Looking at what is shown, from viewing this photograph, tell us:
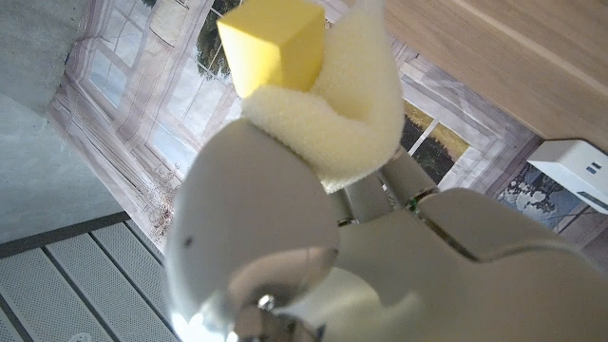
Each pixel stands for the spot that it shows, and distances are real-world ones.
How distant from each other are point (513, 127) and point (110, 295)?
5.750 feet

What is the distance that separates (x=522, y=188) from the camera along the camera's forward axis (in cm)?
43.7

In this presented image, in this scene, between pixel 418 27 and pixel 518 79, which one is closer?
pixel 518 79

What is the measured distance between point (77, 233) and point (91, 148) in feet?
2.895

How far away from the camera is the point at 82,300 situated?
1052mm

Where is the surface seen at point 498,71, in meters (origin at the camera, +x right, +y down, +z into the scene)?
(0.321, -0.155, 0.341)

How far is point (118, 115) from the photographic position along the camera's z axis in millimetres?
713

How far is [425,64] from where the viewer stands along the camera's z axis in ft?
1.465

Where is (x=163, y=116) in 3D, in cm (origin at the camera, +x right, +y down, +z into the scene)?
(-41.7, -17.0, 65.1)

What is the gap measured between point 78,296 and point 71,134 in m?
0.789

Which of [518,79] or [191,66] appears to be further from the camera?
[191,66]

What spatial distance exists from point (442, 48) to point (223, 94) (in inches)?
19.88

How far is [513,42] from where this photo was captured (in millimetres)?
280

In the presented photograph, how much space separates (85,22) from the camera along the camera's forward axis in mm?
737

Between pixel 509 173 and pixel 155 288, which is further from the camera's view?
pixel 155 288

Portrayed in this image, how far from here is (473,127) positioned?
0.447 m

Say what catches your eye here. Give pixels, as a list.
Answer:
- sponge (318, 85)

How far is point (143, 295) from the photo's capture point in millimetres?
1231
